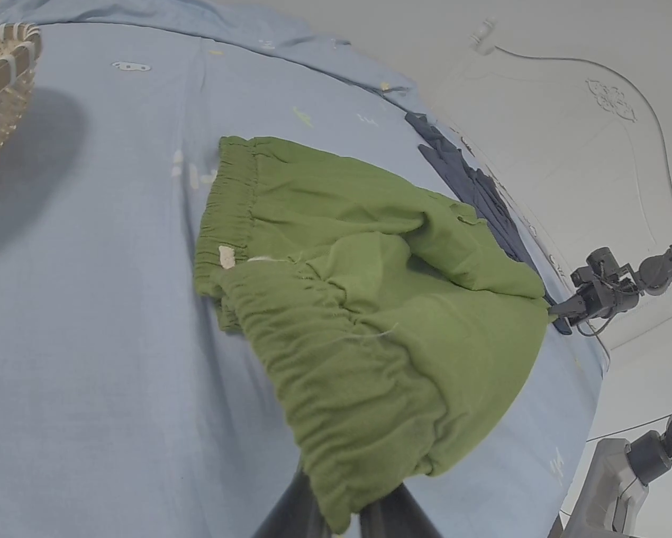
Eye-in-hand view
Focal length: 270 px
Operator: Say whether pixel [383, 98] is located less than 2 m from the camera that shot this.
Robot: Yes.
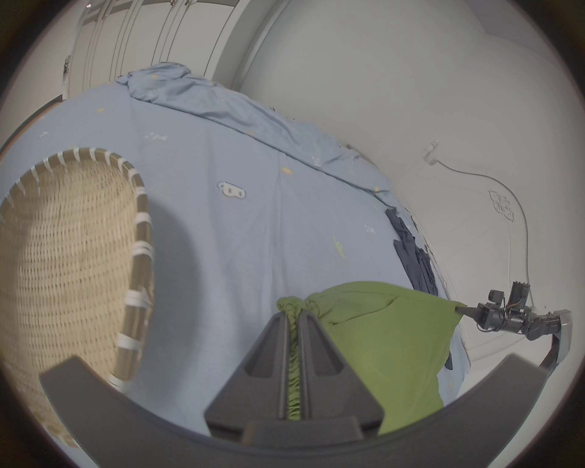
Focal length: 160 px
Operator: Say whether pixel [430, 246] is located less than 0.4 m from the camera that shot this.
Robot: No.
